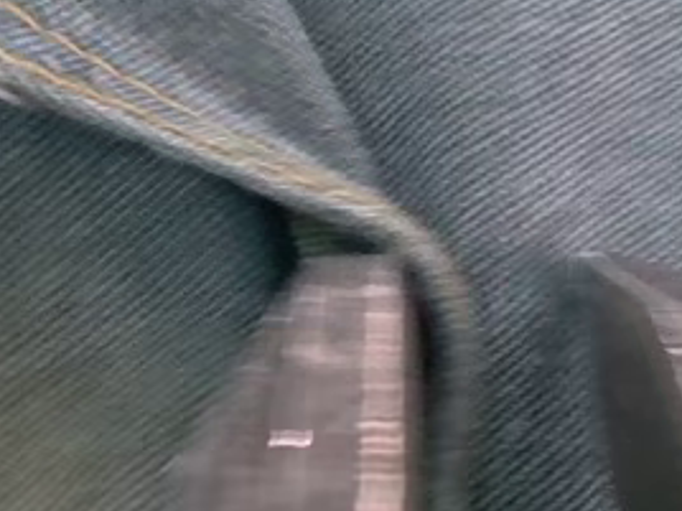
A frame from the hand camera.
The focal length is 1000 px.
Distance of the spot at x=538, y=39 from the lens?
About 10.8 cm.
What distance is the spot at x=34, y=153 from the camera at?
About 10.1 cm.
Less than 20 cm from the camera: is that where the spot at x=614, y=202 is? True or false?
True.
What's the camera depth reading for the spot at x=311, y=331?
About 7.7 cm.
